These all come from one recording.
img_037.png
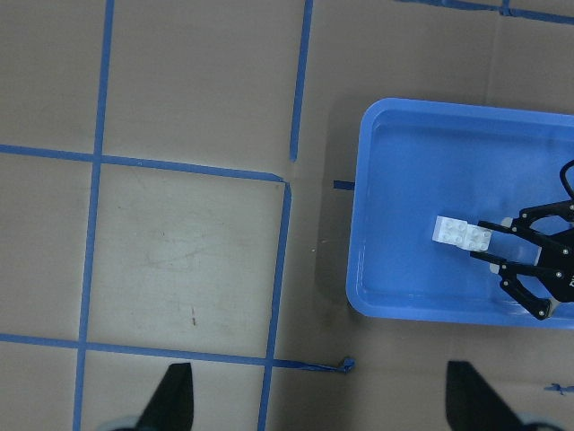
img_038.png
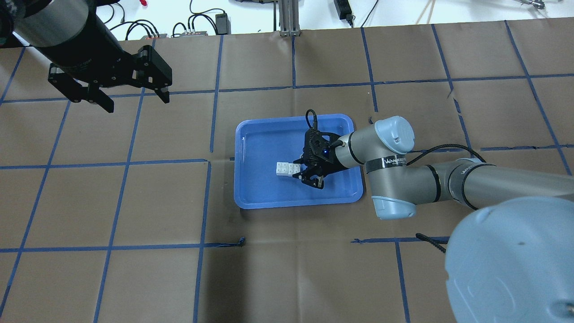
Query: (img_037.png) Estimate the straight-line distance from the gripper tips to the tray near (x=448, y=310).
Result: It's 41.0 cm.
